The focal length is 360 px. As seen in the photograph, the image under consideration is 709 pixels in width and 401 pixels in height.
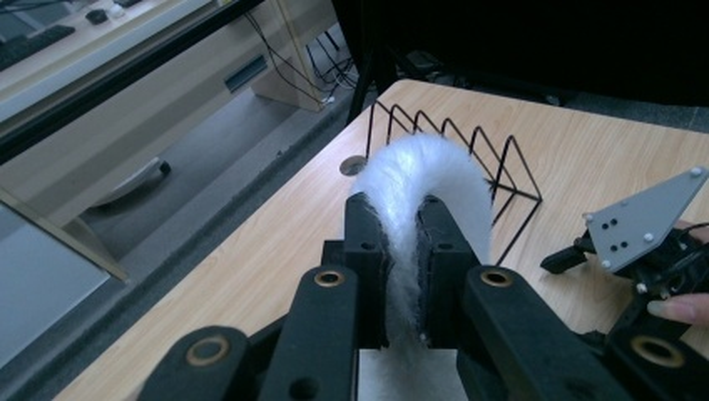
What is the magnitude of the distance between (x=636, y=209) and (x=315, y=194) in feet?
1.367

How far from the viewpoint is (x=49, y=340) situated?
1.283m

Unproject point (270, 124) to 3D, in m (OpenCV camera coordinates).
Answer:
(-0.444, -0.400, 1.898)

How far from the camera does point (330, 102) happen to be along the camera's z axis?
1886mm

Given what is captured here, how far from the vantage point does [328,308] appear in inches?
2.49

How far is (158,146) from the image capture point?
1.362 m

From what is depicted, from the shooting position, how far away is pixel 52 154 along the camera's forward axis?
114.2 centimetres

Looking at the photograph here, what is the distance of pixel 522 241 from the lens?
17.14 inches

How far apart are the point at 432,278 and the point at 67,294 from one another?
1629 mm

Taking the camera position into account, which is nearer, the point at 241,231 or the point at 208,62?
the point at 241,231

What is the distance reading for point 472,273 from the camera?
0.239 feet

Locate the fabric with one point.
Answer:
[427, 179]

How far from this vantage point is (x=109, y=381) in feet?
1.504

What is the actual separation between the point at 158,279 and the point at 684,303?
59.62 inches

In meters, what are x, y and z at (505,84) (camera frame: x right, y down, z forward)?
(0.626, -0.485, 1.501)

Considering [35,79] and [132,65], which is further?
[35,79]

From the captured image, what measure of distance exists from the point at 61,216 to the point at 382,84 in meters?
1.342

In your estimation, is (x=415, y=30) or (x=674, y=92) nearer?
(x=674, y=92)
